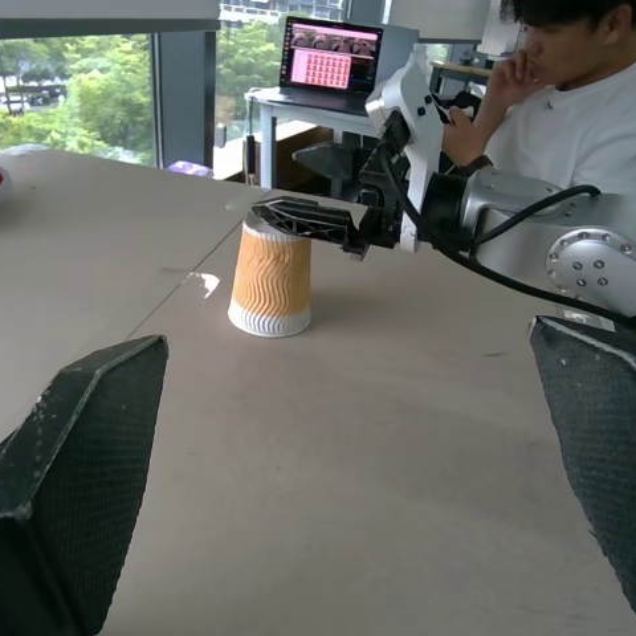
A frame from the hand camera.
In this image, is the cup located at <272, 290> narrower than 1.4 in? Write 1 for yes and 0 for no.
0

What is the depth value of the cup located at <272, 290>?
~400 mm

